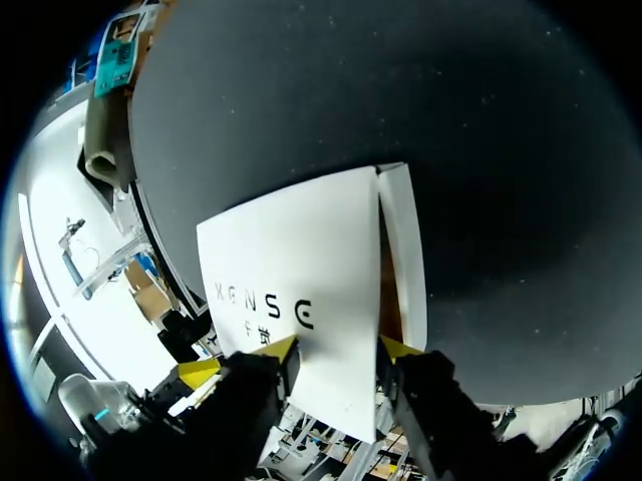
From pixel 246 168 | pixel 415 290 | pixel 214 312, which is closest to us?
pixel 415 290

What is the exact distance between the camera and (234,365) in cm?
6.9

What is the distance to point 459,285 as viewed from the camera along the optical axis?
0.379 feet

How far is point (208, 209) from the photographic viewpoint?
0.748 feet

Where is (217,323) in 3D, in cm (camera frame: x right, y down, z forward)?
(-12.6, 7.2, 19.2)

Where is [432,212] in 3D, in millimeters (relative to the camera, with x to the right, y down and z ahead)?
(54, -23, 105)

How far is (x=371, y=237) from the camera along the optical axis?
83mm

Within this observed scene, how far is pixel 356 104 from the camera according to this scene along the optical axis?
93 mm

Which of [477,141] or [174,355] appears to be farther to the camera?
[174,355]

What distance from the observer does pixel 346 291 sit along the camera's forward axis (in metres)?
0.09

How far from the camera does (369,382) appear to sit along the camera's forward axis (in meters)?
0.09

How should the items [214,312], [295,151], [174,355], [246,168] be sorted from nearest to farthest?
[295,151], [246,168], [214,312], [174,355]

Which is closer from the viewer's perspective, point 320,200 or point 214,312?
point 320,200

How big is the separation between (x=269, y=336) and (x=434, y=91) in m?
0.18

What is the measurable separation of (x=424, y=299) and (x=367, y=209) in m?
0.08

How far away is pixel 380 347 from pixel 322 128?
12.5 centimetres

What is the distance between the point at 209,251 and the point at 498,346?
0.868 feet

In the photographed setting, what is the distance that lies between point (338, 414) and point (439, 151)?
0.535 ft

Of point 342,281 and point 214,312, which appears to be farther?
point 214,312

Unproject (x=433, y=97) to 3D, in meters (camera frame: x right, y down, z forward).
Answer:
(0.048, -0.077, 0.072)

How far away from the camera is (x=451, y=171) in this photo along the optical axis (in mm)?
88

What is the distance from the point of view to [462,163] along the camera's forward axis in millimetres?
83
